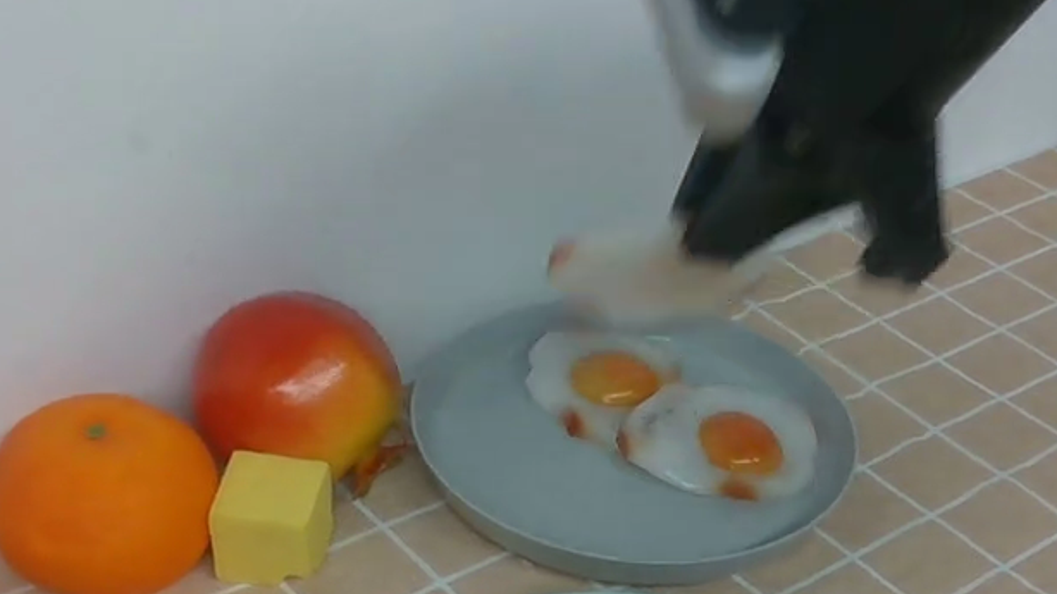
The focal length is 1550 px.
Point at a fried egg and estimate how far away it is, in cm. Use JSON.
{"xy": [722, 439], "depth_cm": 65.6}
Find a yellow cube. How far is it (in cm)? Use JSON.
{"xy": [269, 520], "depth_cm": 55.4}
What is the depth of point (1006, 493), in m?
0.669
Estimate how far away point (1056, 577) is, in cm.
62.6
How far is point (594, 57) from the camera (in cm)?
66.3
